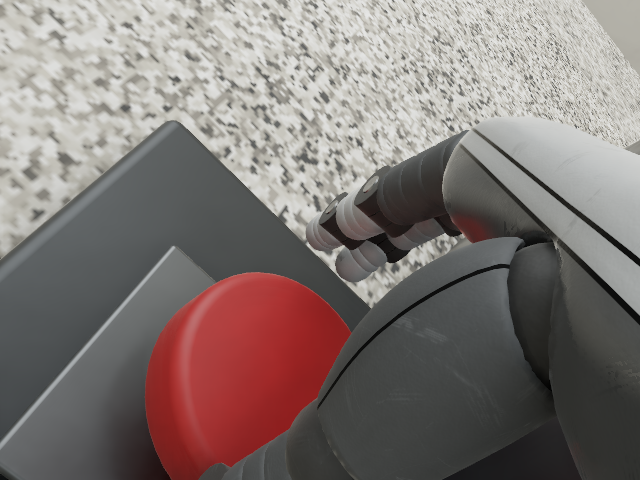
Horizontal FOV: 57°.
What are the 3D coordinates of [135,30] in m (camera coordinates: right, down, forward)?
(-0.090, -0.102, 0.286)

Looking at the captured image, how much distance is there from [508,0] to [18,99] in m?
0.657

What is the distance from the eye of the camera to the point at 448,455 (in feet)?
0.292

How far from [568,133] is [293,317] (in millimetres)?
92

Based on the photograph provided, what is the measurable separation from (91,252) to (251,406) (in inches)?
3.22

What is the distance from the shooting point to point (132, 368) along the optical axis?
0.591ft

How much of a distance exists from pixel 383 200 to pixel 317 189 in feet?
0.523

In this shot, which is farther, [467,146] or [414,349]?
[467,146]

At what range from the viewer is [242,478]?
114 mm

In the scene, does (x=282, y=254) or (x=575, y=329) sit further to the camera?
(x=282, y=254)

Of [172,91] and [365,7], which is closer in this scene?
[172,91]

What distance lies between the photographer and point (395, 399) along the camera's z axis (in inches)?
3.48

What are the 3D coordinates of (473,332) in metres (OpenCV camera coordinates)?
(0.021, 0.013, 0.082)

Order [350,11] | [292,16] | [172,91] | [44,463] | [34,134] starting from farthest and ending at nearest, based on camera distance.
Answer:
[350,11], [292,16], [172,91], [34,134], [44,463]

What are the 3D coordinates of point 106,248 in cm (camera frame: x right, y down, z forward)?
(-7.1, 0.3, 19.7)

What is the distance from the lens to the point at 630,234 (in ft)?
0.234

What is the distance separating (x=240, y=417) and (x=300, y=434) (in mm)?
44

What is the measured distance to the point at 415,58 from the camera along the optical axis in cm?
48.0

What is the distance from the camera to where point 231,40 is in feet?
1.089

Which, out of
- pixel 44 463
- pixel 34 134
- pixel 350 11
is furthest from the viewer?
pixel 350 11

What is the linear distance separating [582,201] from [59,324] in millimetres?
151

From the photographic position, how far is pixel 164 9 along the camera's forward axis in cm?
30.6

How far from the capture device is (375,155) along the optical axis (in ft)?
1.237
